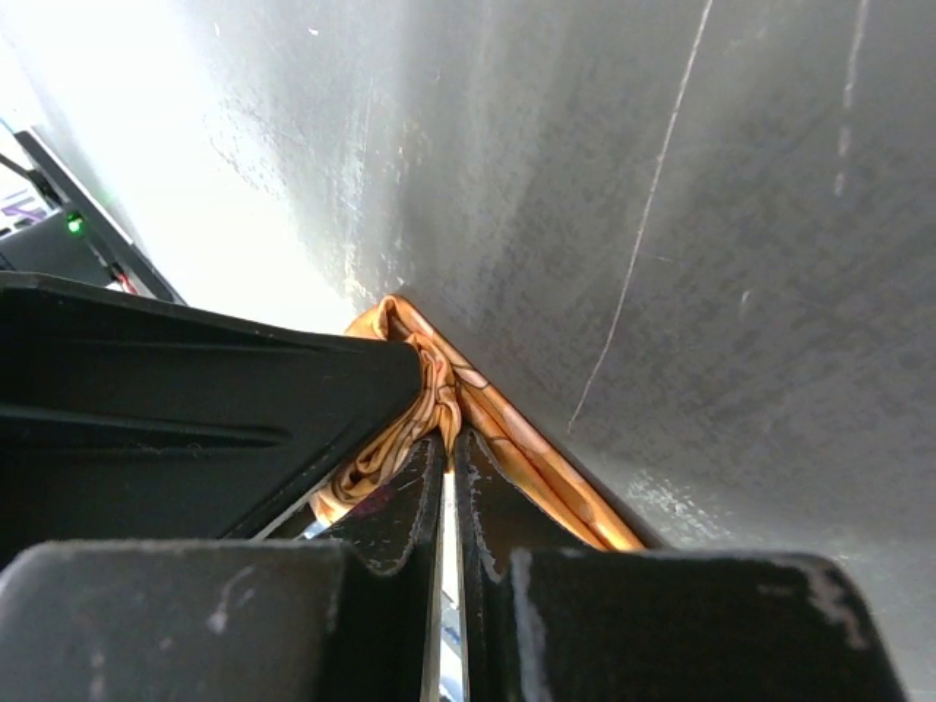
Euclidean distance to the fabric located at (457,395) from fingertips - 2.0 cm
